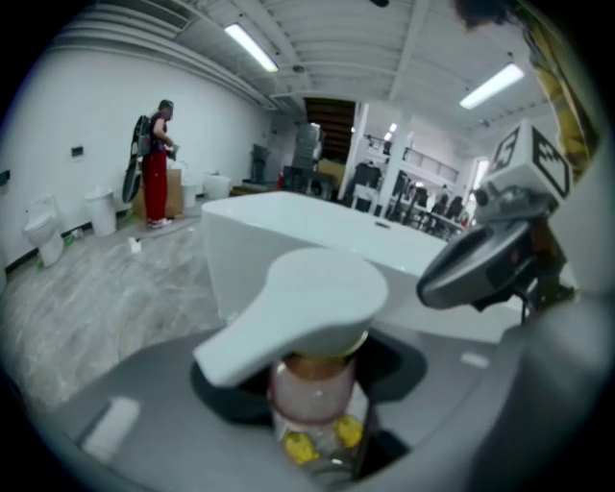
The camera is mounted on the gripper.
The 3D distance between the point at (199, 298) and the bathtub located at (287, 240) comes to 0.738 m.
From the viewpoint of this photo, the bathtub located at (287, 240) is 0.339 m away.
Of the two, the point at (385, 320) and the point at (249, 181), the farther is the point at (249, 181).
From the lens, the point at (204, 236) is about 0.424 m away.
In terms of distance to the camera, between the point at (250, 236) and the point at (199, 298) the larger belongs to the point at (199, 298).
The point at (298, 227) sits 0.987 m from the camera.
